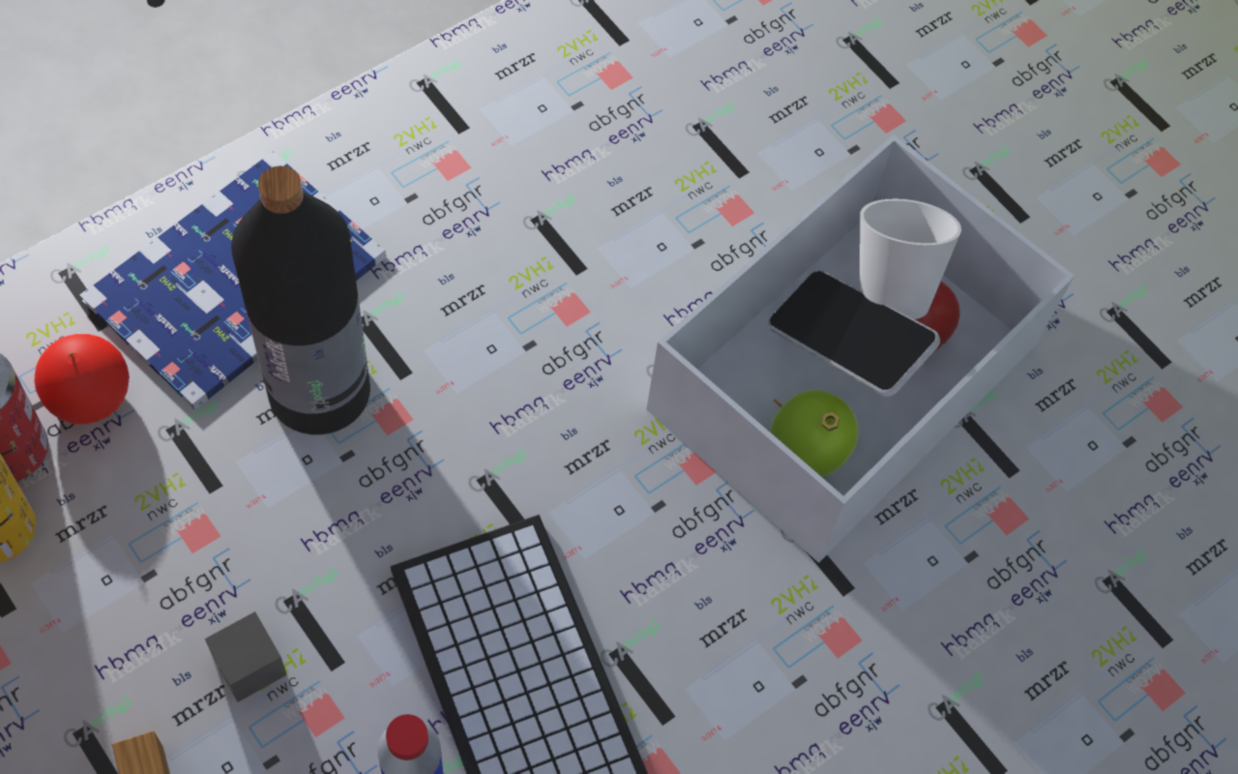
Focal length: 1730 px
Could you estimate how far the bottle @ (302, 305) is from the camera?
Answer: around 128 centimetres
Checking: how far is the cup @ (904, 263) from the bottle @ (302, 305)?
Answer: around 49 centimetres
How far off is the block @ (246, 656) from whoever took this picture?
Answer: around 133 centimetres
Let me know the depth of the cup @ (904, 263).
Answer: around 141 centimetres
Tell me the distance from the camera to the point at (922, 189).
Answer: around 152 centimetres
